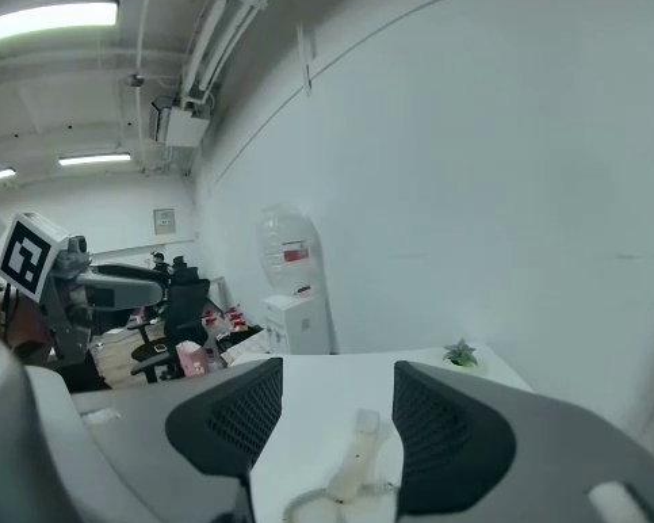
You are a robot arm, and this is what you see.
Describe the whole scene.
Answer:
Two dark gripper fingers reach over a white table in a room with pale walls and lit ceiling lights. A small green plant sits at the far end of the table, and a water dispenser with a large clear bottle stands against the wall behind it. On the left are a robotic arm with a black-and-white square marker, a dark office chair and some clutter on the floor.
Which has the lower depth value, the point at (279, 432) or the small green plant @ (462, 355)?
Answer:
point at (279, 432)
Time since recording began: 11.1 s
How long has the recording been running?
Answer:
The recording has been running for 11.1 seconds.
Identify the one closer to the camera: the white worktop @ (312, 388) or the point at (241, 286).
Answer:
white worktop @ (312, 388)
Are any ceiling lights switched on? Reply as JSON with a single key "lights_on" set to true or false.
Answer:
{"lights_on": true}
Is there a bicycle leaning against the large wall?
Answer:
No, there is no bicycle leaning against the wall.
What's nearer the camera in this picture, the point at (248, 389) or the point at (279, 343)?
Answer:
point at (248, 389)
